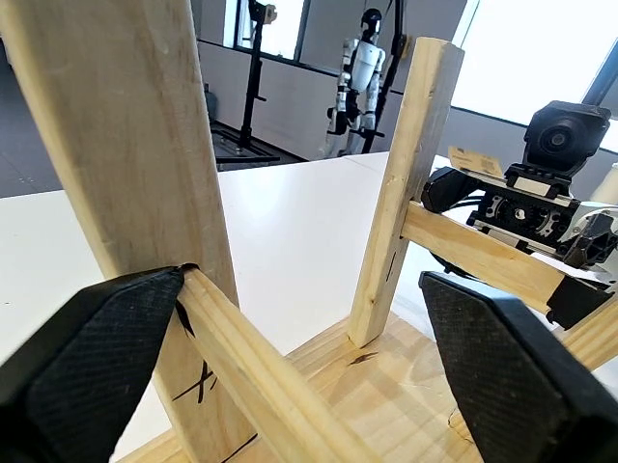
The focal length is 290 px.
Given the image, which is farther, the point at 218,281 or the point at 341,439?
the point at 218,281

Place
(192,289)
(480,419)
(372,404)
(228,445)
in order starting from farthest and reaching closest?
(372,404), (228,445), (192,289), (480,419)

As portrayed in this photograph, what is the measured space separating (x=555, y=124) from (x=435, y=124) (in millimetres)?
75

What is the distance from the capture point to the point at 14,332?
0.21 metres

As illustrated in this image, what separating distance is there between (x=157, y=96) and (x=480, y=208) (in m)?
0.22

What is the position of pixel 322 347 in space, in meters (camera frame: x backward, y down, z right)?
(-0.253, 0.082, 0.011)

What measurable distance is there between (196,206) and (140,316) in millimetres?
35

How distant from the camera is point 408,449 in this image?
19.8 centimetres

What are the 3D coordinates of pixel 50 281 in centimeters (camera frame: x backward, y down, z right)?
(-25.3, 2.5, -22.3)

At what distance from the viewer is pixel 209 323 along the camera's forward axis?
8.4 centimetres

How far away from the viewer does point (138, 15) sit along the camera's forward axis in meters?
0.07

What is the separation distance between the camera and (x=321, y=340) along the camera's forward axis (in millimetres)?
259

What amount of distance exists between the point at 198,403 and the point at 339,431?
9.0cm

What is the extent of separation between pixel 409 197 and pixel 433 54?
3.26 inches

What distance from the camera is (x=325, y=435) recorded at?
0.215 feet

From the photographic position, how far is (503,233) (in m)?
0.21

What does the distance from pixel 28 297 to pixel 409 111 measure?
1.034 feet

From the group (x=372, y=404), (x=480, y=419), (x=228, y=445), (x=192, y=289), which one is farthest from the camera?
(x=372, y=404)

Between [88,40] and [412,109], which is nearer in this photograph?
[88,40]

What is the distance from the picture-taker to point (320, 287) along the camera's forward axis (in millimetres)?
335

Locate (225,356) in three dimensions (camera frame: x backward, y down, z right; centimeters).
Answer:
(-8.0, 2.8, -2.3)

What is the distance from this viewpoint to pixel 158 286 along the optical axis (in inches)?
3.41

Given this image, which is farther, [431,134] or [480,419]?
[431,134]
